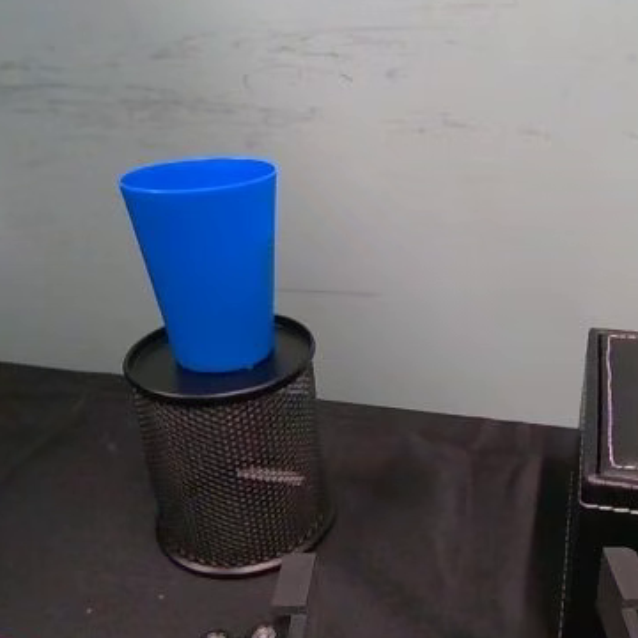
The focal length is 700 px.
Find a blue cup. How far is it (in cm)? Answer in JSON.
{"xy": [202, 211], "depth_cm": 26.1}
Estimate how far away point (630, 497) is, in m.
0.23
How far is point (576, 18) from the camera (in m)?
0.60
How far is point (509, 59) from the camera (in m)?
0.63
